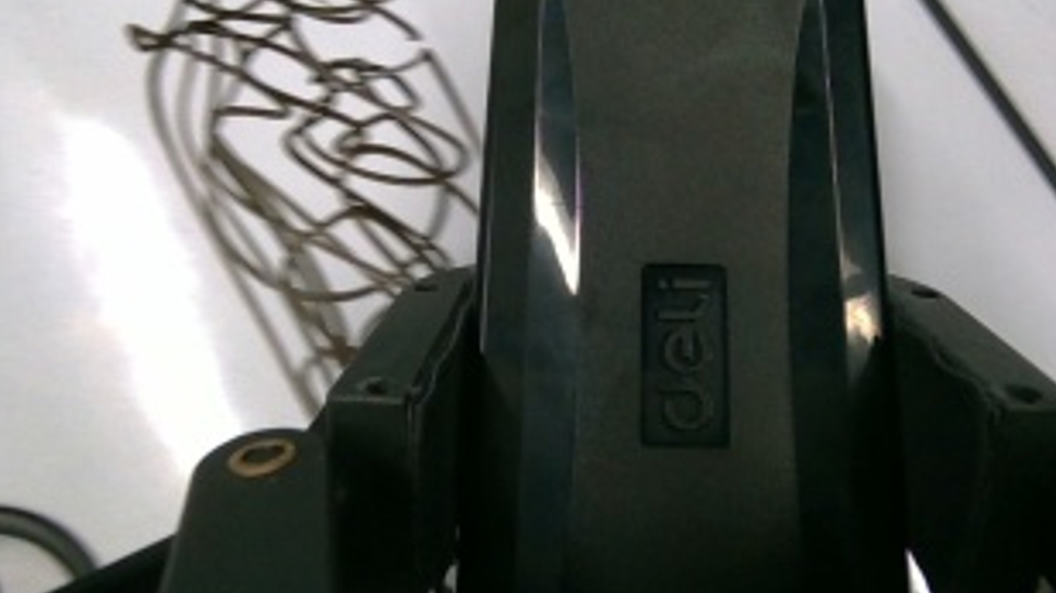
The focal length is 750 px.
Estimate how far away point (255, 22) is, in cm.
12.5
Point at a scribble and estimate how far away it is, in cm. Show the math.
Position in the image: (320, 138)
Edge pixels: (174, 161), (413, 28)
Span in the image = sqrt((413 - 174)**2 + (161 - 28)**2) = 274 px
Real span ~ 4.4 cm
Depth = focal length * real span / span in the image = 750 * 4.4 / 274 = 12.0 cm
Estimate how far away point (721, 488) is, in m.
0.072
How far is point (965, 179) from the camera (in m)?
0.125
